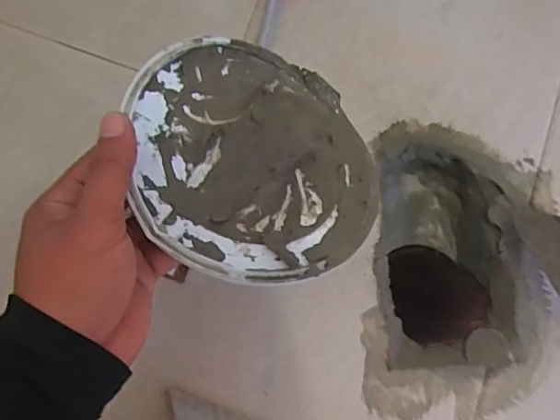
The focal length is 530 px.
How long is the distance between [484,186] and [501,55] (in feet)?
0.416

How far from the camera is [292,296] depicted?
45.1 centimetres

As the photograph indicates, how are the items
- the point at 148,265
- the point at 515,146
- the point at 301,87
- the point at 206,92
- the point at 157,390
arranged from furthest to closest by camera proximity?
the point at 515,146, the point at 157,390, the point at 301,87, the point at 206,92, the point at 148,265

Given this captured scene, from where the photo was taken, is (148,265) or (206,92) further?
(206,92)

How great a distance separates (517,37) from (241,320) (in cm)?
37.0

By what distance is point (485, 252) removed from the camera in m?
0.500

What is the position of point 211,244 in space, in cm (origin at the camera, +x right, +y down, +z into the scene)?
(-3.8, 1.9, 29.8)

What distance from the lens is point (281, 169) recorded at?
332 millimetres

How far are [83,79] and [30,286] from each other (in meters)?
0.275

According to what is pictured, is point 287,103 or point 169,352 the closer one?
point 287,103

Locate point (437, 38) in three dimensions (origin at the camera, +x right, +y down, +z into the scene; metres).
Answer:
(0.149, -0.162, 0.501)

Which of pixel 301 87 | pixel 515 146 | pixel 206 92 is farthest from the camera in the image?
pixel 515 146

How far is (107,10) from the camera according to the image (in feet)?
1.575

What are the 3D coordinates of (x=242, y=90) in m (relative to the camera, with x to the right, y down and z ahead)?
(-0.025, -0.080, 0.355)

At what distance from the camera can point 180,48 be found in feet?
1.077

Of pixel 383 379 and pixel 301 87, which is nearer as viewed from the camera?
pixel 301 87

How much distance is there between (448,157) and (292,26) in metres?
0.191

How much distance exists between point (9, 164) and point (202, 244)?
243mm

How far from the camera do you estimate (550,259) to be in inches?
17.08

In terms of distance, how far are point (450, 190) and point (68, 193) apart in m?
0.383

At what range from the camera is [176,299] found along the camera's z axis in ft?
1.462

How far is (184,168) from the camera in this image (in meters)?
0.314

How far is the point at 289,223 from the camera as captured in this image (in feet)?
1.071
